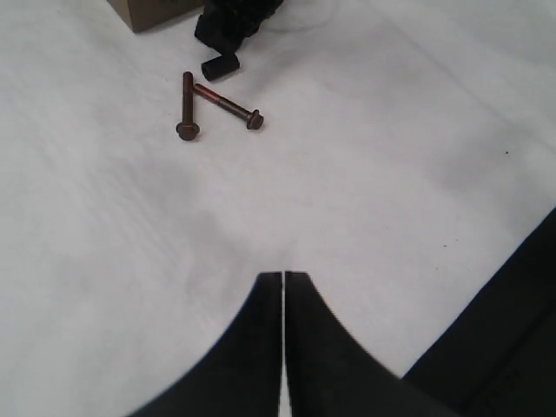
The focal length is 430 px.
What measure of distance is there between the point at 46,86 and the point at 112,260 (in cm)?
17.0

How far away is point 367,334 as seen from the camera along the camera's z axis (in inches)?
13.81

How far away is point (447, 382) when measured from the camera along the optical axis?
0.335m

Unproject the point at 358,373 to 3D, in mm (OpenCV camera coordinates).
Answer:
(13, 30, 70)

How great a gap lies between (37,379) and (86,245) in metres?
0.095

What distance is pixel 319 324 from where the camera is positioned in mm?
87

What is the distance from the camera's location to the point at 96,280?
1.058 ft

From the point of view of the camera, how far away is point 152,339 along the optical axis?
320 mm

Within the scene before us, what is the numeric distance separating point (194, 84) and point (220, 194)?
109mm

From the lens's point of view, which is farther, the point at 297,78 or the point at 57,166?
the point at 297,78

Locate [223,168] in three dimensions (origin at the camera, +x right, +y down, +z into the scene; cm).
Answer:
(-4.9, -1.9, 38.3)

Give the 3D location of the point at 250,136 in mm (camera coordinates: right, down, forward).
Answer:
(-26, -50, 403)

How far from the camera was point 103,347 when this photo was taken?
309 millimetres

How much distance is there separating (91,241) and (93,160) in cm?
7.0

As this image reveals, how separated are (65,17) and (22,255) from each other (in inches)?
9.13

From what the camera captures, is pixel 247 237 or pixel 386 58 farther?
pixel 386 58

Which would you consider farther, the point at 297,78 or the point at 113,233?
the point at 297,78

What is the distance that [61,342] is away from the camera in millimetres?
303

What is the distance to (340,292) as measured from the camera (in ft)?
1.186

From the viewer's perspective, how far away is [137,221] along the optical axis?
347 millimetres

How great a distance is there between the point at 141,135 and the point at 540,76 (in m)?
0.447
